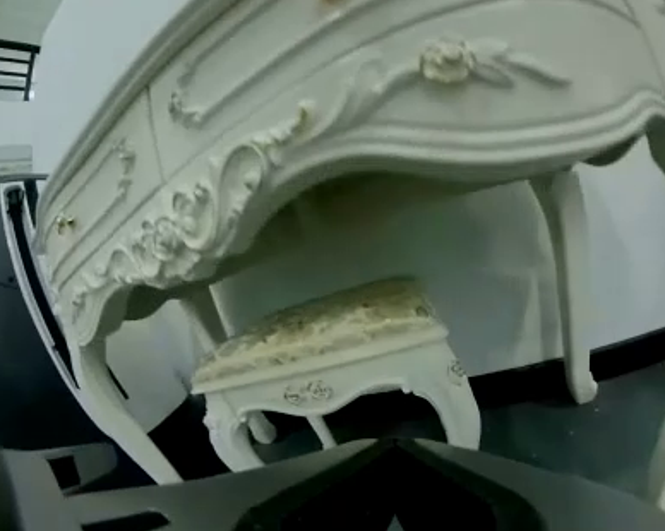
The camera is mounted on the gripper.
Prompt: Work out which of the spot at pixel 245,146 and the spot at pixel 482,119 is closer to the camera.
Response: The spot at pixel 482,119.

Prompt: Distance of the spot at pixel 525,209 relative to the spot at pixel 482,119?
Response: 47.8 cm.

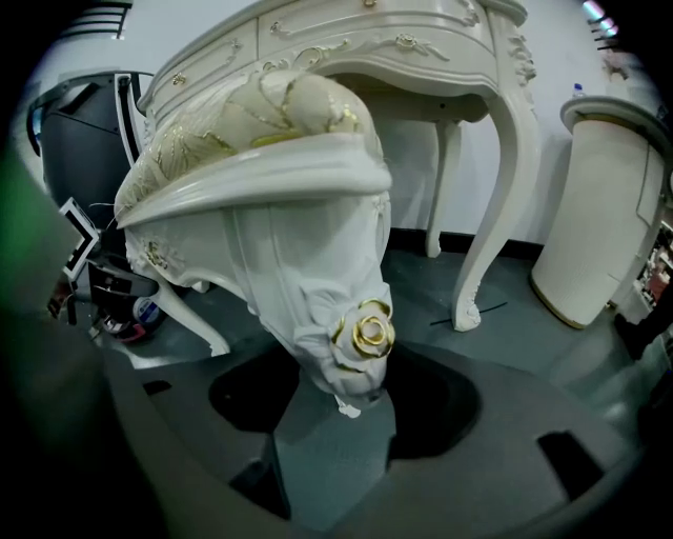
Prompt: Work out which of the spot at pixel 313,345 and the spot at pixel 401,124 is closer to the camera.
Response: The spot at pixel 313,345.

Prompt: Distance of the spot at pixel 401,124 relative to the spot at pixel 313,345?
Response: 50.2 cm.

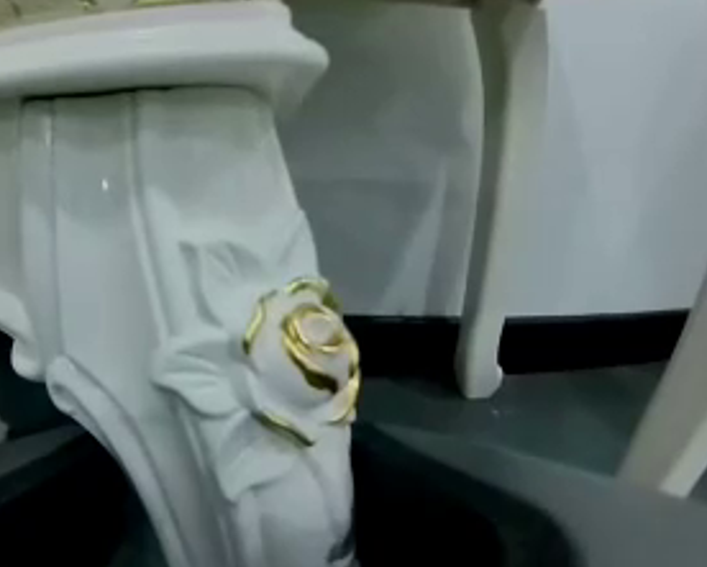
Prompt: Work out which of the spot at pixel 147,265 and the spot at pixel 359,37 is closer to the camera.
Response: The spot at pixel 147,265.

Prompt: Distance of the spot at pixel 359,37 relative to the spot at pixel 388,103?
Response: 9.9 cm.

